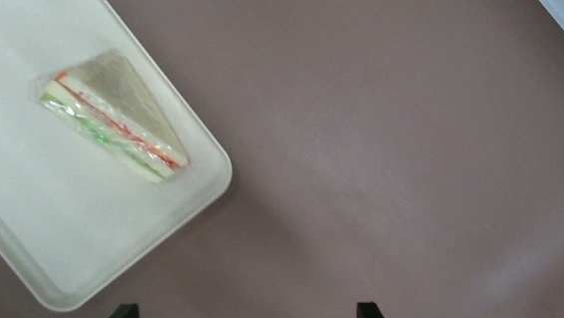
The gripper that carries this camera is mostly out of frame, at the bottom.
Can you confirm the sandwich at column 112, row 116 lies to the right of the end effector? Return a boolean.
false

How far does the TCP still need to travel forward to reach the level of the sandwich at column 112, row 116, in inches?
about 7.6 inches

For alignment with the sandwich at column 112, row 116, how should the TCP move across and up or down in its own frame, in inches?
left: 5.3 inches, up: 3.2 inches

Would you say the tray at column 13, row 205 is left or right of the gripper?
left

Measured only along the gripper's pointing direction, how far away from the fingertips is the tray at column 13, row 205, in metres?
about 0.271 metres

